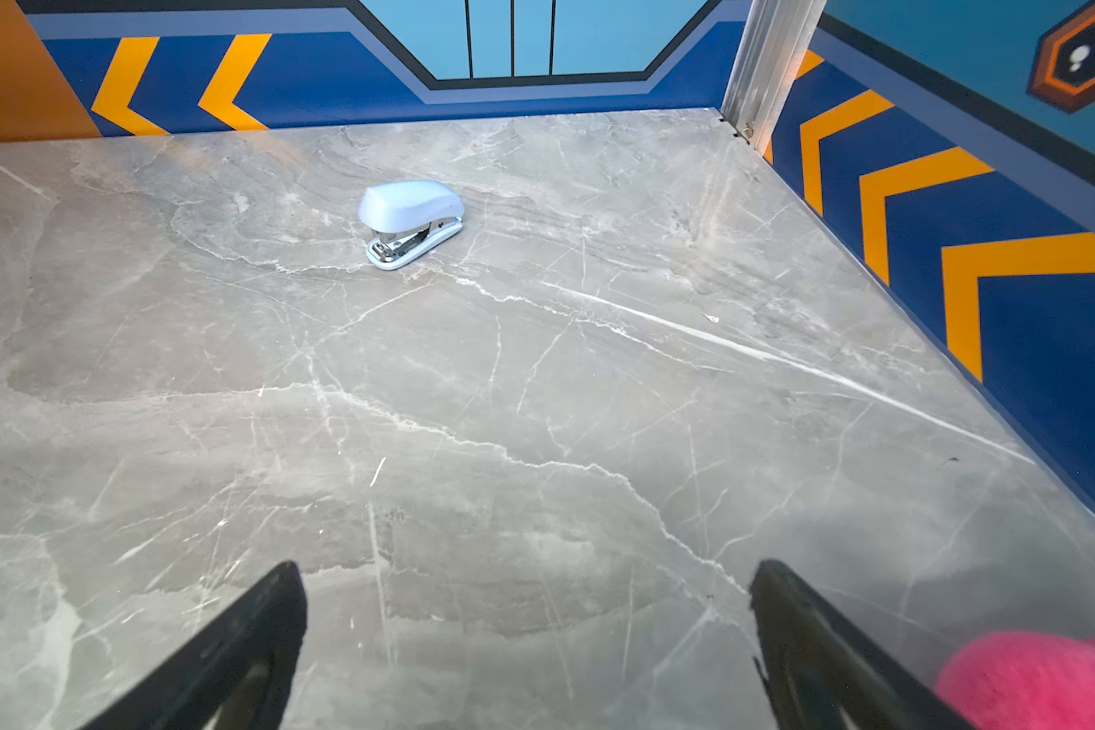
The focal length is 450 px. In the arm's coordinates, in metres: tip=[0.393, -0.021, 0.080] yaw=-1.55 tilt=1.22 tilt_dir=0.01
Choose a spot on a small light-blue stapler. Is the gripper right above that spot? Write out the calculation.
Small light-blue stapler: pixel (412, 212)
Going straight down, the gripper lands at: (528, 655)
Error right in the picture ≈ -0.065 m
Error up in the picture ≈ 0.184 m
Picture right, in the arm's axes = (cos(yaw), sin(yaw)) = (cos(-1.55), sin(-1.55)) = (0.021, -1.000)
Picture up, in the arm's axes = (-sin(yaw), cos(yaw)) = (1.000, 0.021)
Move = error right * picture right + error up * picture up = -0.065 * (0.021, -1.000) + 0.184 * (1.000, 0.021) = (0.183, 0.069) m
Target = tip + move = (0.393, -0.021) + (0.183, 0.069) = (0.576, 0.048) m
Distance to move = sqrt(0.183^2 + 0.069^2) = 0.196 m
Lined up (within 0.02 m)? 0.196 >= 0.02, so no
